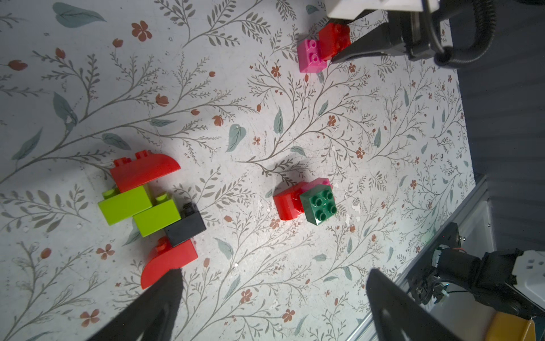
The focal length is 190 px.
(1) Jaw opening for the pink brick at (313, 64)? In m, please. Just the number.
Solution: 0.028
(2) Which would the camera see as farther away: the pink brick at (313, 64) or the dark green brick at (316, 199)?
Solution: pink brick
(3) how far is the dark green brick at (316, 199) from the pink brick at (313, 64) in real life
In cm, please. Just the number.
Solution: 16.2
